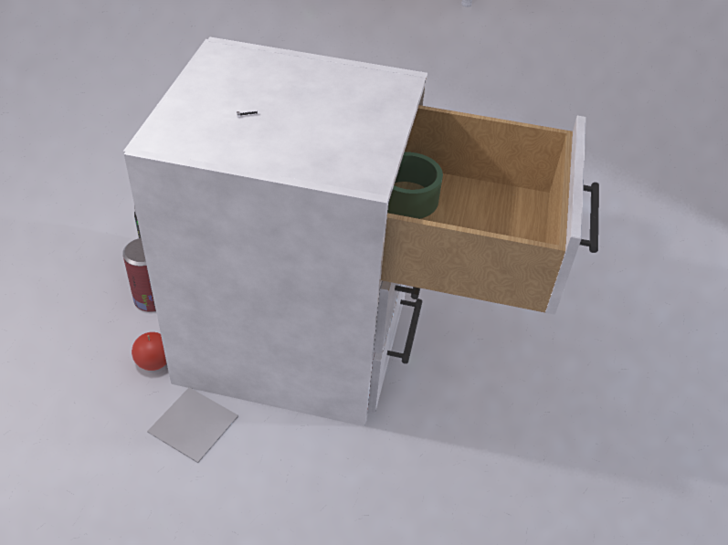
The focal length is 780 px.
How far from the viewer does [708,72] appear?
2.02m

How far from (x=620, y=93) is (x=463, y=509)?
1220 millimetres

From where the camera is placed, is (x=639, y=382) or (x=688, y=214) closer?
(x=639, y=382)

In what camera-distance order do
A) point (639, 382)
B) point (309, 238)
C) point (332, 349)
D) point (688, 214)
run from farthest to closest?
point (688, 214), point (639, 382), point (332, 349), point (309, 238)

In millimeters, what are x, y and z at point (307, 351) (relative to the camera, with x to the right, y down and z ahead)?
(-81, 113, 1116)

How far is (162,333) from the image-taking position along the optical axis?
1162 millimetres

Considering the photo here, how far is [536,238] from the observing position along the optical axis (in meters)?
1.08

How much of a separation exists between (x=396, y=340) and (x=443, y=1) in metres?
1.25

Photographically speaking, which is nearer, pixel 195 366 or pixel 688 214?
pixel 195 366

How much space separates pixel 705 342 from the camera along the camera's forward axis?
1.37 m

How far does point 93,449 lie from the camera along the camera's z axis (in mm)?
1163

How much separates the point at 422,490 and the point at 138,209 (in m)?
0.57

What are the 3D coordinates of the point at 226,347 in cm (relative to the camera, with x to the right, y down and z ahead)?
(-20.1, 11.0, 115.1)

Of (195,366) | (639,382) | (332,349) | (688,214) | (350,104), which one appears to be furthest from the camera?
(688,214)

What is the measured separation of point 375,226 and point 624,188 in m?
0.93

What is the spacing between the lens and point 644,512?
44.86 inches

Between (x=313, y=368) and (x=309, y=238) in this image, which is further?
(x=313, y=368)

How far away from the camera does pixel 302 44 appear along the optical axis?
2.01 metres

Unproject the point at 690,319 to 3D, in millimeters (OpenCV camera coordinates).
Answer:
(587, 85, 1411)

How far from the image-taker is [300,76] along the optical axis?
41.99 inches

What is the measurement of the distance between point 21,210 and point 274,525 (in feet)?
2.73

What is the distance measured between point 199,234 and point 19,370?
47.8cm

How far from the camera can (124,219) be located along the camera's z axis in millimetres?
1515
